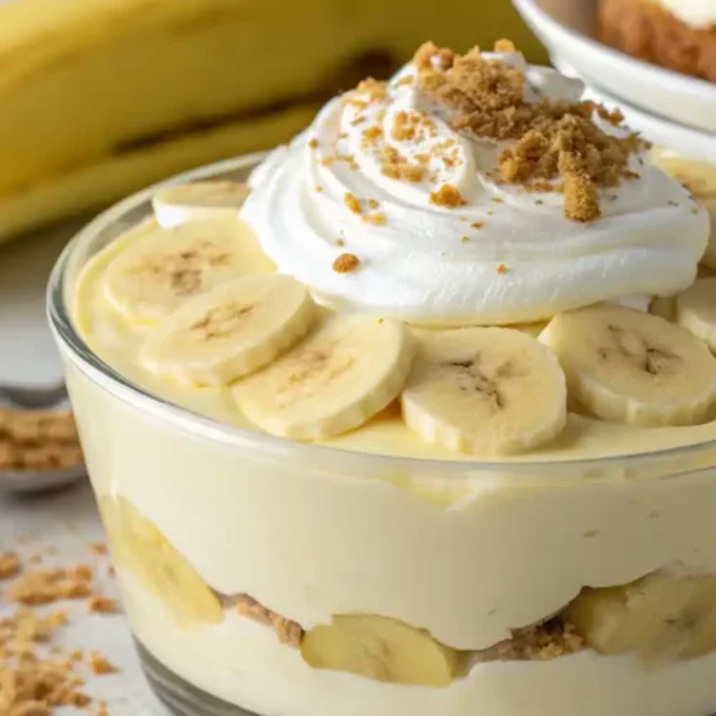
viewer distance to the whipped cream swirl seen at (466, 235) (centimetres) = 36
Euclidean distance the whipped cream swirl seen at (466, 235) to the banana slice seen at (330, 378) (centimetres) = 4
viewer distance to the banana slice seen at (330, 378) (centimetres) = 34
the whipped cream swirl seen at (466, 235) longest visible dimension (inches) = 3
